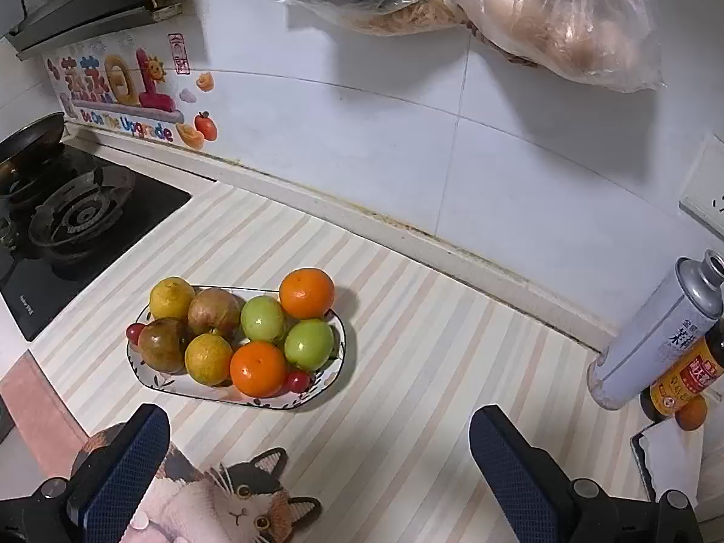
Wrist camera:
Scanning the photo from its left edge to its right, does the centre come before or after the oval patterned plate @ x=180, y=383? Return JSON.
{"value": "after"}

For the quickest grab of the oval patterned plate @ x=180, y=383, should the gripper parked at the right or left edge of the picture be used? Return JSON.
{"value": "left"}

